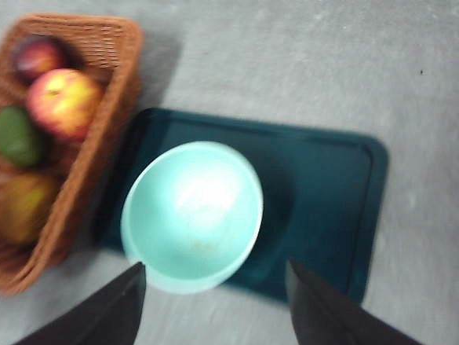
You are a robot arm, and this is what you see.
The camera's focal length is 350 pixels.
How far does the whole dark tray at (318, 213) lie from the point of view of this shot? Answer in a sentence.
The distance between the lens and the whole dark tray at (318, 213) is 0.318 metres.

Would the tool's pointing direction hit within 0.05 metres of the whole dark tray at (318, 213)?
no

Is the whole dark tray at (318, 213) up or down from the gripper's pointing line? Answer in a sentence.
To aim directly at the whole dark tray at (318, 213), the end effector must shift, in its own frame, down.

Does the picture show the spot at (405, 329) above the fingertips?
No.

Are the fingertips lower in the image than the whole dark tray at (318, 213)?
Yes.

